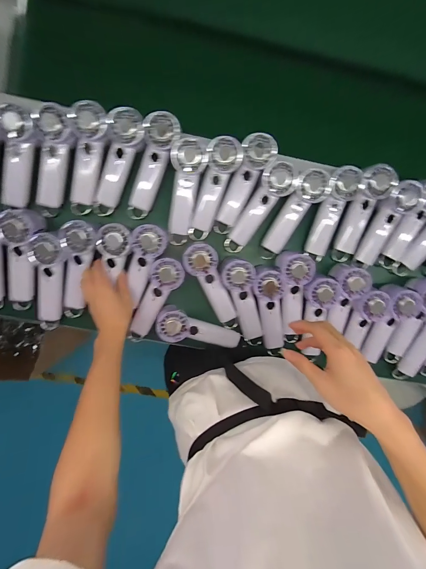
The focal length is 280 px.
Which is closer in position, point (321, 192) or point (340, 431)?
point (340, 431)

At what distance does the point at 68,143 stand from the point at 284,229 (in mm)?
440

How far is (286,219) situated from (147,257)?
28.8 centimetres

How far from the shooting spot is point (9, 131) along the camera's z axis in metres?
0.495

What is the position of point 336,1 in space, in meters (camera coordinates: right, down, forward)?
(0.312, -0.713, 0.700)

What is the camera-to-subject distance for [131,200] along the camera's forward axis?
55.5 cm

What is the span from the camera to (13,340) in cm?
111.4

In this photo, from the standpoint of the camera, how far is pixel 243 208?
561 mm

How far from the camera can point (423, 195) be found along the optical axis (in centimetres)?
53.3

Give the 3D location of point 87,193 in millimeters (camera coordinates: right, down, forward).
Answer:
(-247, -180, 547)

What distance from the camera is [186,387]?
456 mm

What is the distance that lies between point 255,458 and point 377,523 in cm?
11.5

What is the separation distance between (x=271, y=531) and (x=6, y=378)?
1273mm

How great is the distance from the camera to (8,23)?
0.603 metres

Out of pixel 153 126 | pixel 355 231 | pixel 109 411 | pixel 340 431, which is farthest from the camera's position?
pixel 355 231

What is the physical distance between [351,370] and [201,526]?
0.218 metres

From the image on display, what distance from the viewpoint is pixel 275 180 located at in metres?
0.521

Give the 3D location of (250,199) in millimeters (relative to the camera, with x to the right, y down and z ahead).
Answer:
(75, -170, 556)

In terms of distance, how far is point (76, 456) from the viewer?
0.357 m

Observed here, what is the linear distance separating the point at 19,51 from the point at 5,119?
0.239m

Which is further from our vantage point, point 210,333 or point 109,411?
point 210,333

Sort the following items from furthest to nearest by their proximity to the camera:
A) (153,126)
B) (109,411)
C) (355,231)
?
(355,231) > (153,126) > (109,411)

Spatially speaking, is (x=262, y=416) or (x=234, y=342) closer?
(x=262, y=416)
